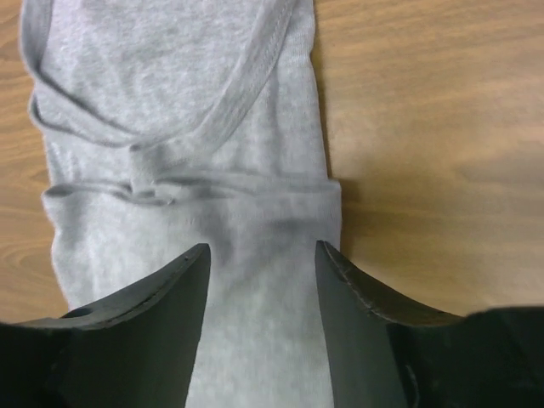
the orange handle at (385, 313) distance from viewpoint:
No orange handle visible
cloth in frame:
1
